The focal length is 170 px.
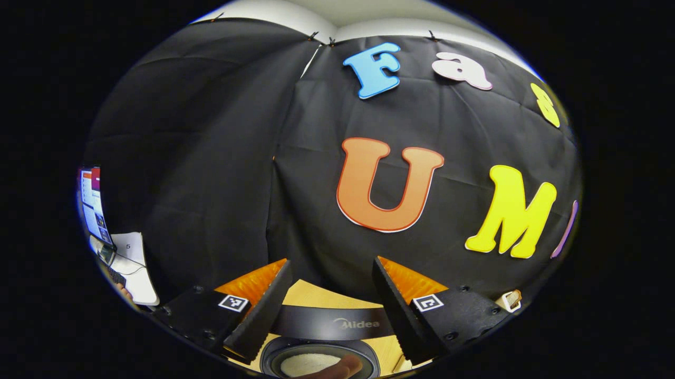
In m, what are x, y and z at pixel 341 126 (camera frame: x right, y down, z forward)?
(0.016, -0.245, 0.515)

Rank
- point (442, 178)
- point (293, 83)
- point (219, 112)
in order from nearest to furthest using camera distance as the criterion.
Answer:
point (442, 178), point (219, 112), point (293, 83)

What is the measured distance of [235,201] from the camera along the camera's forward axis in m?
0.53

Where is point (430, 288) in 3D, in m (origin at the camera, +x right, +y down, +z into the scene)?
(0.061, 0.072, 0.078)

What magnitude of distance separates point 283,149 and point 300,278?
601mm

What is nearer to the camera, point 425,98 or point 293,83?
point 425,98

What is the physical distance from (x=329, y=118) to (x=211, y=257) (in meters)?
0.78

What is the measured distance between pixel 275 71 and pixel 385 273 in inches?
30.56

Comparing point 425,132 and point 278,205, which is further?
point 278,205

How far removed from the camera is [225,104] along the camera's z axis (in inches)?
16.16

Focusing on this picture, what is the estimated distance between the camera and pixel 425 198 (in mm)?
389

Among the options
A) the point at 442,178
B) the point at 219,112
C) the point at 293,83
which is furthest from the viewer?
the point at 293,83

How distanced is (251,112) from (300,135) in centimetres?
21.3

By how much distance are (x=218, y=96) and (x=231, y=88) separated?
2.32 inches

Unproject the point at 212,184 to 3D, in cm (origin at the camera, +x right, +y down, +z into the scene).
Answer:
(-43.4, -2.7, 46.4)

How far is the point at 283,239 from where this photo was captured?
63.1 cm

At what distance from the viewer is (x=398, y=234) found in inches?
16.34

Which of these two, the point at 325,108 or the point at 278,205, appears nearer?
the point at 325,108

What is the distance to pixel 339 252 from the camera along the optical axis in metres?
0.49

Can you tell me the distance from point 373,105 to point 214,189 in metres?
0.63

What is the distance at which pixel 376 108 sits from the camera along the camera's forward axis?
462 mm

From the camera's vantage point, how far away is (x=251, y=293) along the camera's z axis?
7.6cm

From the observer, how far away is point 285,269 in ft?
0.40
